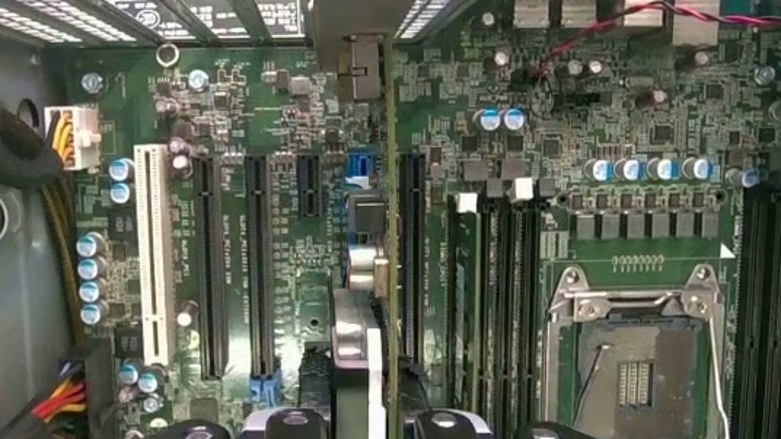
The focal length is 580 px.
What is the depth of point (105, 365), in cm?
22.6
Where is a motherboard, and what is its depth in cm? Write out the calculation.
Location: (571, 196)
Opposite edges: (77, 224), (742, 256)
Apparent size = √((742 − 77)² + (256 − 224)²) = 666 px
Physical size ≈ 27.6 cm
Distance from the camera = focal length × physical size / apparent size = 580 × 27.6 / 666 = 24.0 cm
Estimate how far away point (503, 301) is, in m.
0.235
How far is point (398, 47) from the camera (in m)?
0.228
